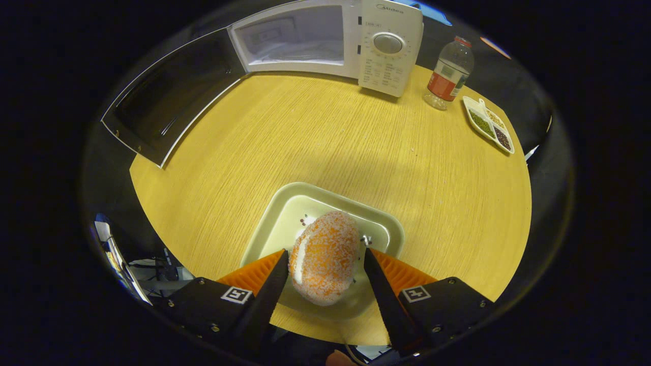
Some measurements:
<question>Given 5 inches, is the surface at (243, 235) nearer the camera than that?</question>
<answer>No</answer>
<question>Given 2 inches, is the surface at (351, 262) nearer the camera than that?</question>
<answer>No</answer>
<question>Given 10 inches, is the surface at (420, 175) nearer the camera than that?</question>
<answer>Yes</answer>
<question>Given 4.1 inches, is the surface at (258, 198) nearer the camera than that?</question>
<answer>No</answer>
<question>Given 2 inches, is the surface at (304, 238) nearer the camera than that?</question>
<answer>No</answer>
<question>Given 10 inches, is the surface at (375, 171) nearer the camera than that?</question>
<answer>Yes</answer>
